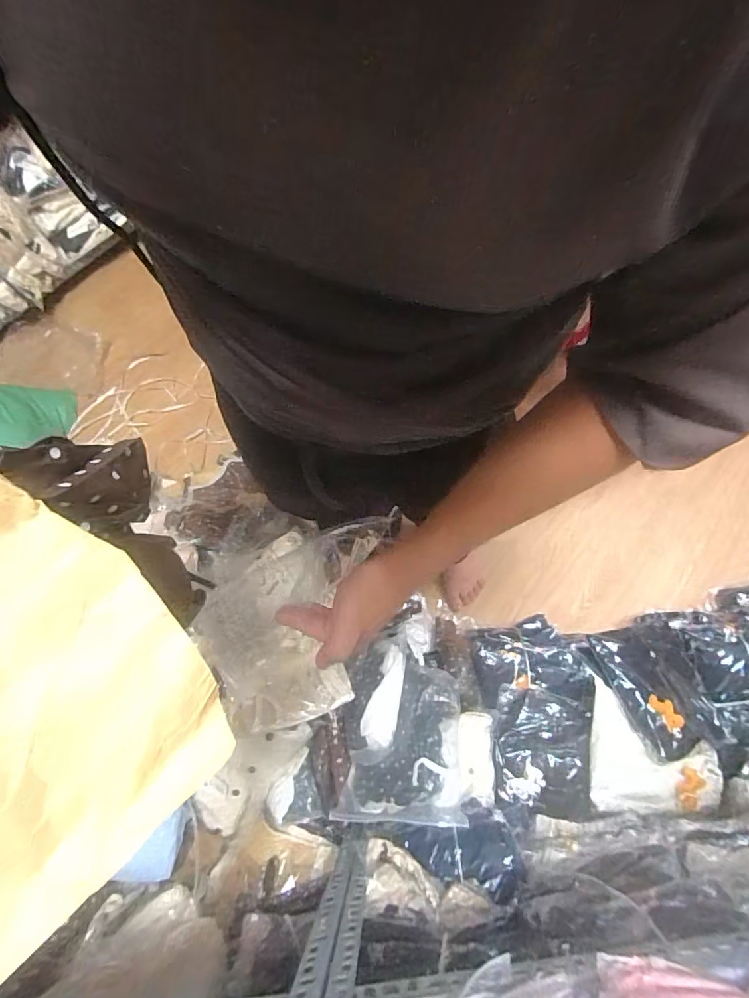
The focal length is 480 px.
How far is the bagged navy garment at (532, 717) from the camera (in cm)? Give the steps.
Edge pixels: (528, 618), (566, 820)
Physical size: about 44.7 cm
Size in the image = sqrt((566 - 528)^2 + (820 - 618)^2) = 206 px
Depth = focal length * physical size / size in the image = 480 * 44.7 / 206 = 104.2 cm
